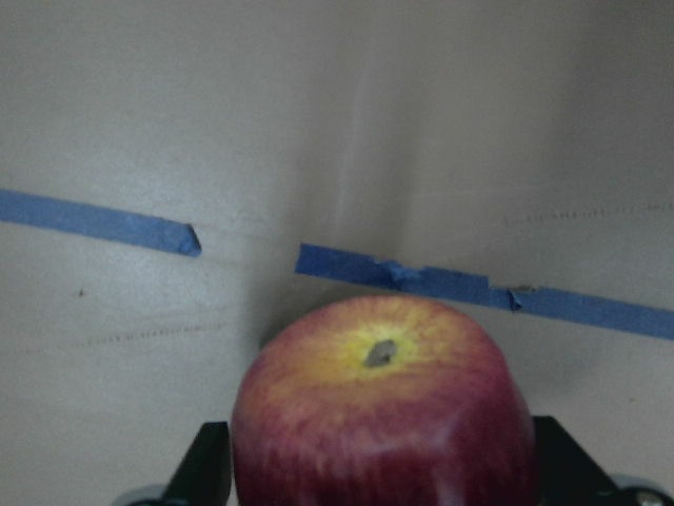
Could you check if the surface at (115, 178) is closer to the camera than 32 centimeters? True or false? True
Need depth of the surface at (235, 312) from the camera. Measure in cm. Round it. About 16 centimeters.
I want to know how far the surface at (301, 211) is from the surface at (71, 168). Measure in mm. Somewhere around 68 millimeters.
